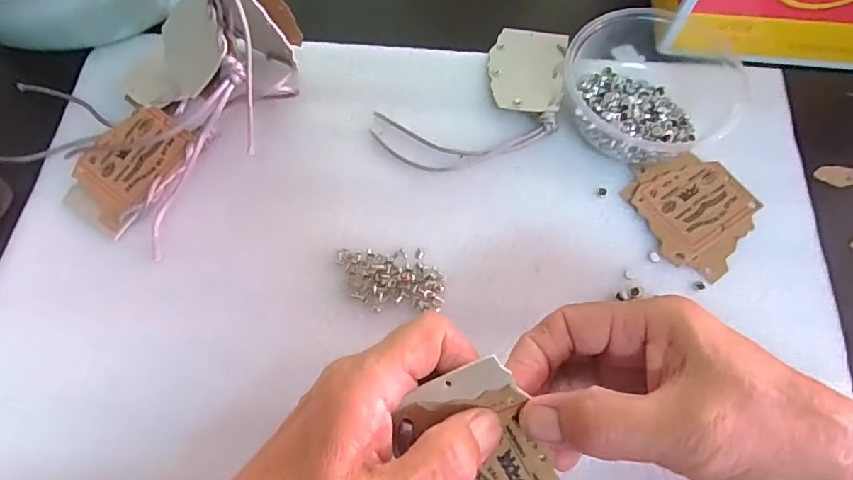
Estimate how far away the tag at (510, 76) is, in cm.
37.4
